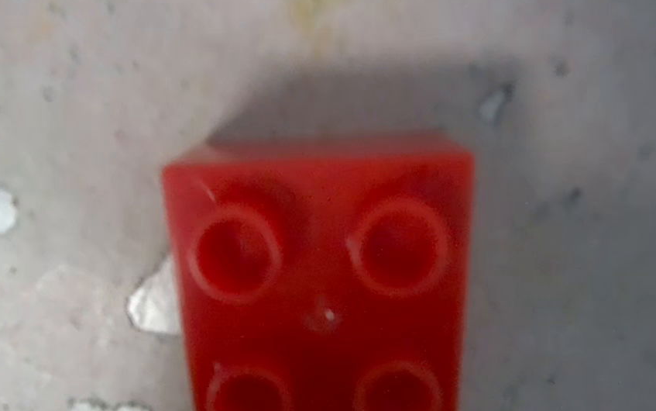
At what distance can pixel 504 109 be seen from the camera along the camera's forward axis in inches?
2.85

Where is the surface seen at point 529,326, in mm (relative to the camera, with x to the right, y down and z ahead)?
(30, 17, 79)

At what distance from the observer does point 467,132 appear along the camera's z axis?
73mm

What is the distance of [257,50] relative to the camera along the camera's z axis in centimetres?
7.1

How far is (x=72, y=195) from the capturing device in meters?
0.074

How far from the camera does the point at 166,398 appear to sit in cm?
8.1

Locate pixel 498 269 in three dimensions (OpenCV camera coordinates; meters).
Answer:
(0.024, 0.009, 0.077)

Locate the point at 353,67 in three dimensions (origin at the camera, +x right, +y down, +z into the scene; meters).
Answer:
(0.003, -0.016, 0.071)

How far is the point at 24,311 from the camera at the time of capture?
77 mm

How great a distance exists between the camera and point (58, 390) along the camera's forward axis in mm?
80

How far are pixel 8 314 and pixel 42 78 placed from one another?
0.034m

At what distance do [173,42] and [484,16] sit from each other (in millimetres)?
40

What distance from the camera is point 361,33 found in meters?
0.070

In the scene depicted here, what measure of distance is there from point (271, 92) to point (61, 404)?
0.058m

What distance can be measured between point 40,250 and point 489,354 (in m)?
0.070

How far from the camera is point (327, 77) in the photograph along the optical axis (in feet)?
0.234

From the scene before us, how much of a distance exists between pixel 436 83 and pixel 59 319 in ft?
0.211
